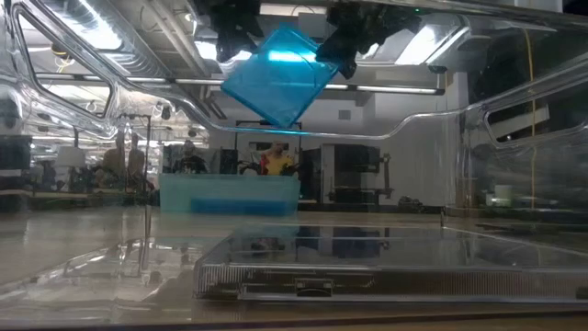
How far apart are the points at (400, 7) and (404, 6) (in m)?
0.010
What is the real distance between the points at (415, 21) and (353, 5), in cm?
12.3
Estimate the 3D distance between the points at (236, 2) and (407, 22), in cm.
31.6
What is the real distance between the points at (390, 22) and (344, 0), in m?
0.090
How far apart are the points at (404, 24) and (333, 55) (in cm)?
15.4
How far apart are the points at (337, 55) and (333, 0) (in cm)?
10.2
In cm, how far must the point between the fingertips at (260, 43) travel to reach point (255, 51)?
1.7
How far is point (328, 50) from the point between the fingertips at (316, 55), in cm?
2.3
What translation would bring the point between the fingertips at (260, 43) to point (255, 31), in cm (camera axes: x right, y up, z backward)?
-0.6, 1.2, 2.0
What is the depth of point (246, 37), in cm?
55.9
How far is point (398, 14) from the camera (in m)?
0.546
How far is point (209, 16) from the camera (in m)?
0.546
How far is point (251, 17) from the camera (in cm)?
51.4
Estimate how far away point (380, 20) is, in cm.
53.4
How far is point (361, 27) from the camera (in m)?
0.508
